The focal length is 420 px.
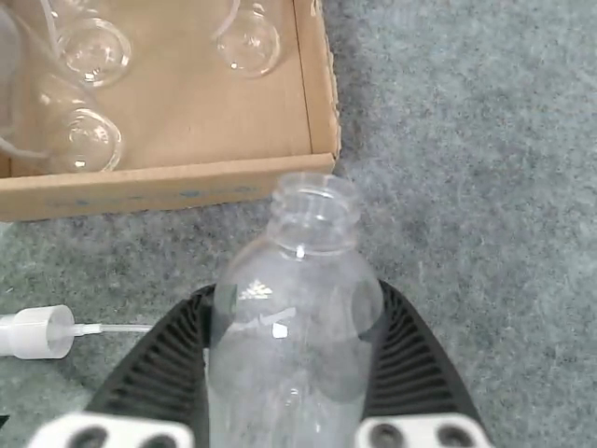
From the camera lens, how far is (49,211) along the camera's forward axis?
0.18m

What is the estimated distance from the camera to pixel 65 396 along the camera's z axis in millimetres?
188

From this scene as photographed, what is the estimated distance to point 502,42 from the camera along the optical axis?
240 millimetres

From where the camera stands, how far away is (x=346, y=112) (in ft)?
0.74

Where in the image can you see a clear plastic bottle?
[290, 346]

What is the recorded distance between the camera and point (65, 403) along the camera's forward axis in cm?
18.7

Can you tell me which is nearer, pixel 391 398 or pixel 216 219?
pixel 391 398

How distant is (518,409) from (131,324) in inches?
7.39

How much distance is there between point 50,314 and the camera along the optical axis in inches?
7.69

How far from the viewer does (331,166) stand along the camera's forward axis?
0.547 ft

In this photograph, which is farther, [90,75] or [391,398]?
[90,75]

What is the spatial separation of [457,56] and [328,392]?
0.668ft

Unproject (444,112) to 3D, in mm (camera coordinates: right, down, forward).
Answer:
(74, -61, 230)

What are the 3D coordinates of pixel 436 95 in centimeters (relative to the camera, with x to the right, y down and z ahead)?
(7.0, -7.1, 23.1)

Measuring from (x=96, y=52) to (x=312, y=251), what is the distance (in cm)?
18.1

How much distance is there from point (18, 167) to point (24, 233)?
3.2 centimetres

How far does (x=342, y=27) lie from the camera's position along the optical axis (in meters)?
0.23

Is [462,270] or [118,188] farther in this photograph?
[462,270]
